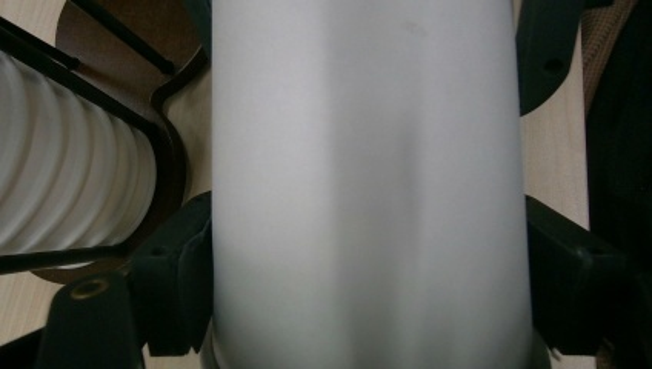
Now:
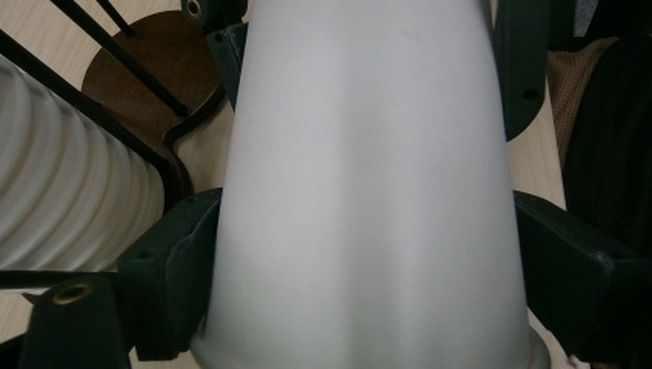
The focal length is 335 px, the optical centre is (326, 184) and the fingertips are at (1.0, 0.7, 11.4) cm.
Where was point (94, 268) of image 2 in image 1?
[89, 243]
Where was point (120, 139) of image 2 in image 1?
[100, 104]
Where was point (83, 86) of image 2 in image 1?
[57, 38]
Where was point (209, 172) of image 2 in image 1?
[203, 137]
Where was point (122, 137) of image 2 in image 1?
[101, 103]
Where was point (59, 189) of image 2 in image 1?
[35, 168]
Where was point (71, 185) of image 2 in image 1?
[48, 162]
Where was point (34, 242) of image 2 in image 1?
[17, 225]
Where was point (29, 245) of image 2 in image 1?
[13, 229]
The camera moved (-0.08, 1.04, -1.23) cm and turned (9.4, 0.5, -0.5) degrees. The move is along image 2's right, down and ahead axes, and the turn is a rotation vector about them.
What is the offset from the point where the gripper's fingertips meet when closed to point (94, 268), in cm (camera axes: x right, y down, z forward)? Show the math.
Same point in image 1: (89, 243)
Lens distortion: small
With the camera's turn undone = (89, 243) rotated by (-9.4, -0.5, 0.5) degrees = (73, 300)
Shift in y = 300 − 268 = 32 px
Pixels from centre = 300 − 184 = 116 px
Depth = (focal length × move down − pixels from centre × move ahead) ÷ shift = (335 × 1.04 − 116 × (-1.23)) ÷ 32 = (348.4 − (-142.68)) ÷ 32 = 491.08 ÷ 32 = 15.3 cm
Right of the camera = (x − centre x) × depth ÷ focal length = (94 − 326) × 15.3 ÷ 335 = -10.6 cm
Down from the camera = (y − centre y) × depth ÷ focal length = (268 − 184) × 15.3 ÷ 335 = 3.8 cm
From the fingertips = (right, down, depth) − fingertips = (-10.6, 3.8, 15.3) − (1.0, 0.7, 11.4) = (-11.6, 3.1, 3.9) cm
Would closing now pinch that exact spot? no
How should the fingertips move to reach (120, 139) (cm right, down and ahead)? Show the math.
Same point in image 1: (100, 104)
Lens distortion: small
With the camera's turn undone = (100, 104) rotated by (-9.4, -0.5, 0.5) degrees = (102, 158)
Shift in y = 158 − 139 = 19 px
Pixels from centre = 158 − 184 = -26 px
Depth = (focal length × move down − pixels from centre × move ahead) ÷ shift = (335 × 1.04 − (-26) × (-1.23)) ÷ 19 = (348.4 − 31.98) ÷ 19 = 316.42 ÷ 19 = 16.7 cm
Right of the camera = (x − centre x) × depth ÷ focal length = (120 − 326) × 16.7 ÷ 335 = -10.3 cm
Down from the camera = (y − centre y) × depth ÷ focal length = (139 − 184) × 16.7 ÷ 335 = -2.2 cm
From the fingertips = (right, down, depth) − fingertips = (-10.3, -2.2, 16.7) − (1.0, 0.7, 11.4) = (-11.3, -2.9, 5.3) cm
Would closing now pinch that exact spot? no
